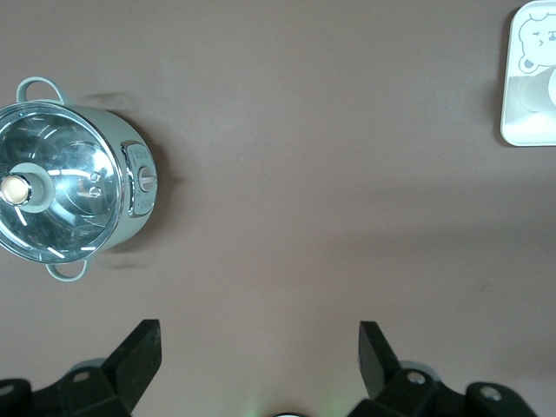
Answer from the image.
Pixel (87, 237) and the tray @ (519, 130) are 29.1 inches apart.
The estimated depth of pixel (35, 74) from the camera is 23.6 inches.
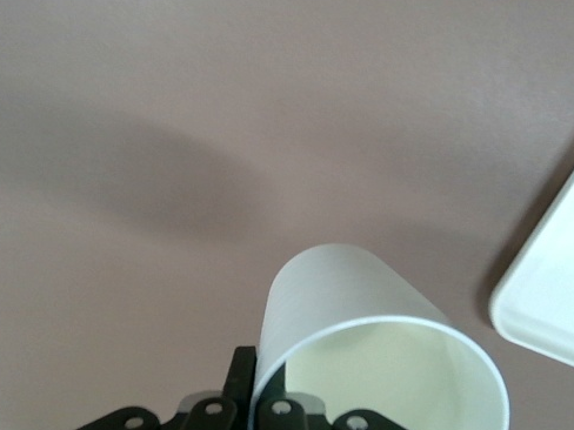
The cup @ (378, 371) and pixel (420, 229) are 5.9 inches apart.
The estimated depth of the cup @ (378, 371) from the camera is 7.6 inches.
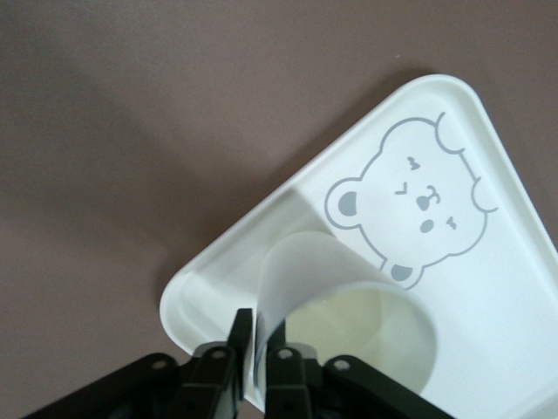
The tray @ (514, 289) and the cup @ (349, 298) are 5.3 inches apart.
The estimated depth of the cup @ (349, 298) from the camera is 7.9 inches.
